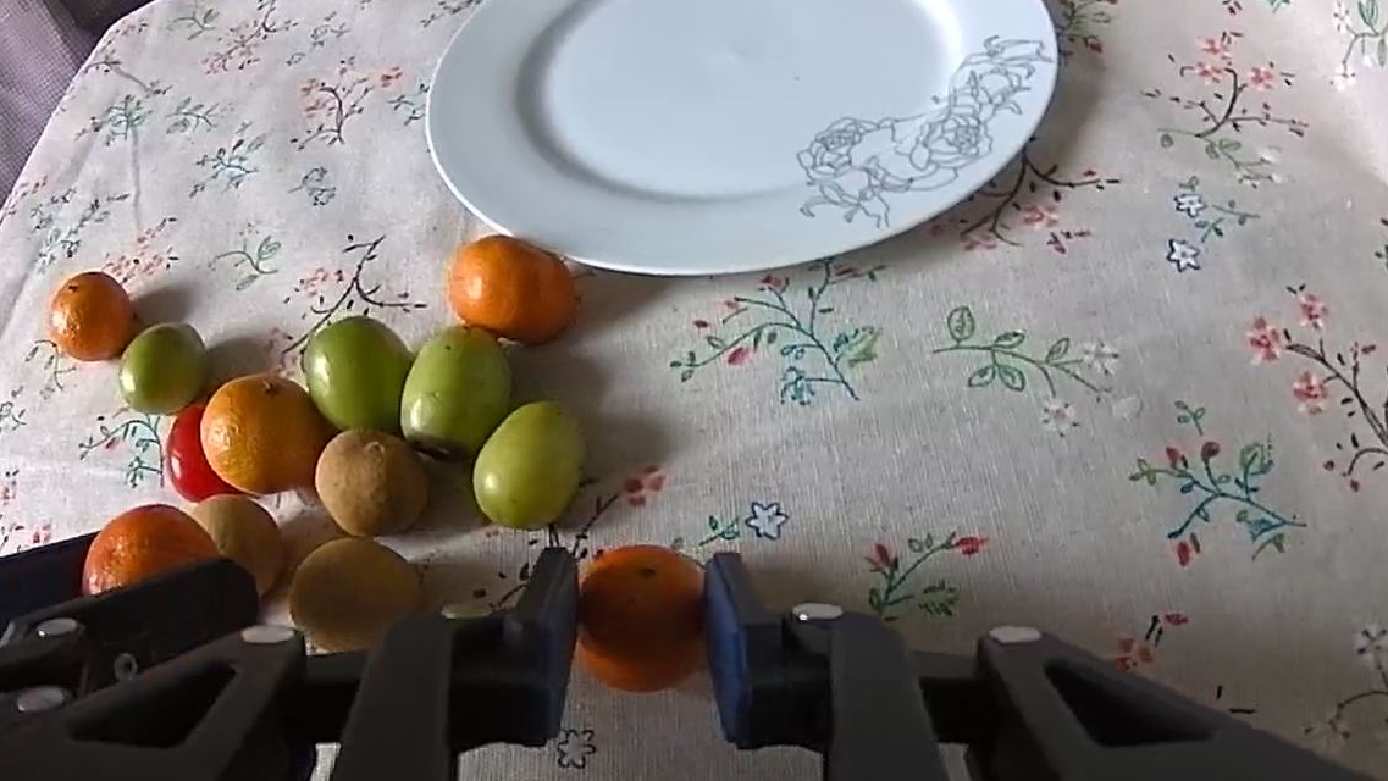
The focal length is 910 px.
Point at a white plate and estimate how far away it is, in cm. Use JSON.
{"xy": [766, 79], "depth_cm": 27.8}
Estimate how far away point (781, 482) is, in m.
0.203
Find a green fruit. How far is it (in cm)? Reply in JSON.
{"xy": [521, 482], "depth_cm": 20.1}
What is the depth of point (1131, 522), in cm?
17.3
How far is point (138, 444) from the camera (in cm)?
26.3
